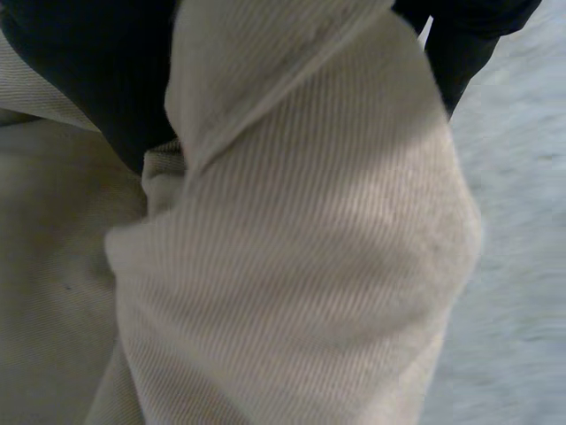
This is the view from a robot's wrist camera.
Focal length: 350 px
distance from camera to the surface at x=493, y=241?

Maybe 47.6 centimeters.

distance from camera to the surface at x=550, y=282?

Maybe 44.6 centimeters.

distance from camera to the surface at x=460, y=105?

Maybe 54.6 centimeters.

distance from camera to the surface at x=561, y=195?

Maybe 47.3 centimeters.

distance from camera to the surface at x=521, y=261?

Maybe 46.1 centimeters.

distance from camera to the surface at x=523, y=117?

Maybe 51.7 centimeters.

